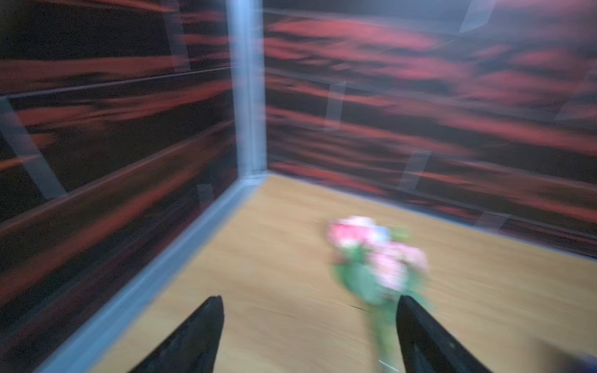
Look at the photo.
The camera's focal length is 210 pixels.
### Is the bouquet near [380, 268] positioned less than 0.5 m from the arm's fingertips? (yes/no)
Yes

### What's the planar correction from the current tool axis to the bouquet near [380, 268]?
0.137 m to the right, then 0.200 m down

